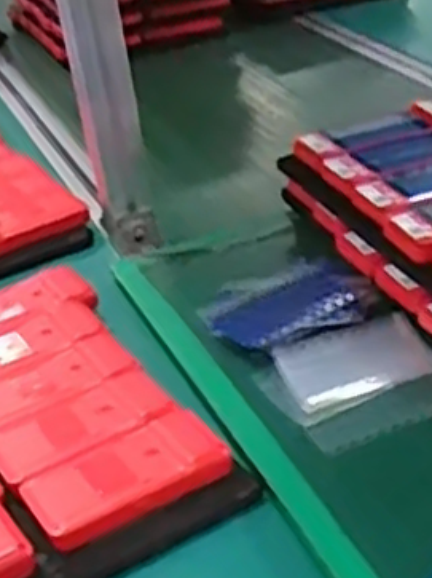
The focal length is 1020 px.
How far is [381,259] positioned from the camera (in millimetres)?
770

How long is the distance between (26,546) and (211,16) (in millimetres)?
1156

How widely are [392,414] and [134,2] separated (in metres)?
0.99

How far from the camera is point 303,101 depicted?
1.42 meters

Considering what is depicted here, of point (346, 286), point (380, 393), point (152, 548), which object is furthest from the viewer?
point (346, 286)

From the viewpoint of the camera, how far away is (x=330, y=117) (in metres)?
1.42

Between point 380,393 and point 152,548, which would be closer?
point 152,548

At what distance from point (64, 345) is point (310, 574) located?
292 millimetres

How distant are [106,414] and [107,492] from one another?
0.09m

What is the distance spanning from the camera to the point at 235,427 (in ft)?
2.17

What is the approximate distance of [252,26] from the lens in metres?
1.63

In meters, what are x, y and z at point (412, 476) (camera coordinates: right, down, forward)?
(0.118, 0.113, 0.600)

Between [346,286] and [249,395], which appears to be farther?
[346,286]

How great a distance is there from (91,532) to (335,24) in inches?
49.45

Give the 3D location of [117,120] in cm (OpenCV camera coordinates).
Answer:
(-8.4, -14.3, 90.0)

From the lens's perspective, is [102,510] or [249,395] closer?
[102,510]

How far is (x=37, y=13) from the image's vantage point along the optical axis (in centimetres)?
168.5

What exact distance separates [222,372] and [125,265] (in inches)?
8.67

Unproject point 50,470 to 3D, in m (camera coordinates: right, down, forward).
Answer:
(-0.104, 0.114, 0.642)

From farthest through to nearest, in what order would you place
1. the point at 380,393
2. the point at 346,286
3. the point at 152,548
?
the point at 346,286
the point at 380,393
the point at 152,548

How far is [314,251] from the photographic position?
0.86 metres

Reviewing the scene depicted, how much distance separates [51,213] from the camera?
0.99m

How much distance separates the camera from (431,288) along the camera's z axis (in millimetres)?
708
